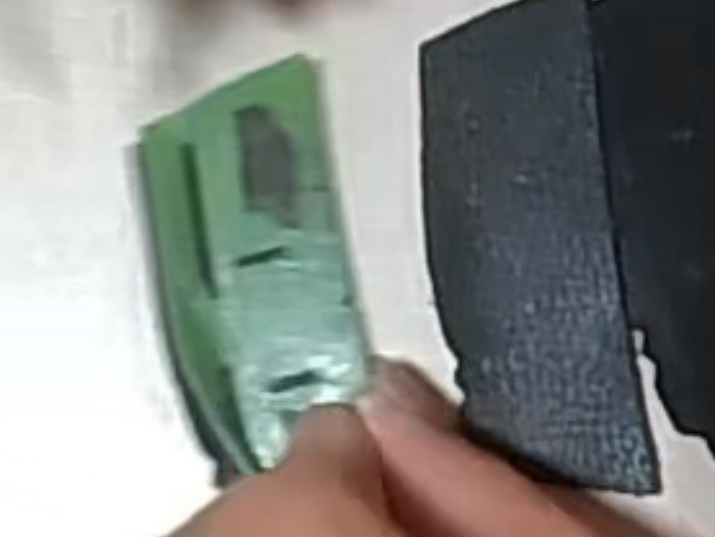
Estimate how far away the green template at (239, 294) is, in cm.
22.3
